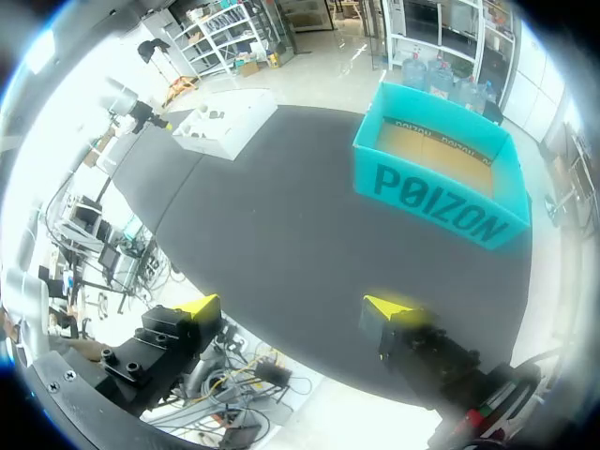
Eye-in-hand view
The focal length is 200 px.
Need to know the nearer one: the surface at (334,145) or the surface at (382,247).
The surface at (382,247), by the look of it.
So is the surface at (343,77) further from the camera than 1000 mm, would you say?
yep
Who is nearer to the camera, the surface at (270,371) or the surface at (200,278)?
The surface at (200,278), by the look of it.
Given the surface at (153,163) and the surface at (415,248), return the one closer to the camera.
It looks like the surface at (415,248) is nearer.
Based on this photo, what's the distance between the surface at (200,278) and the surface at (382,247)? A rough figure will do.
It comes to 468 mm.
